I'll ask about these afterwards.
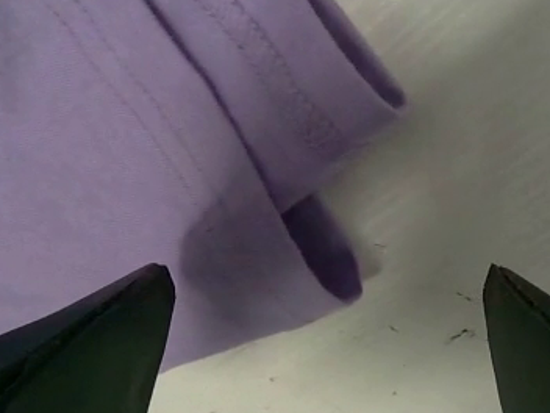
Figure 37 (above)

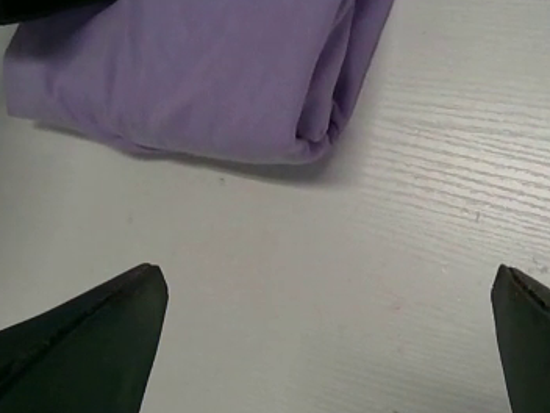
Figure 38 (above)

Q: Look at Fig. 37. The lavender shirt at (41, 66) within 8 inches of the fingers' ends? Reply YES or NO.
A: YES
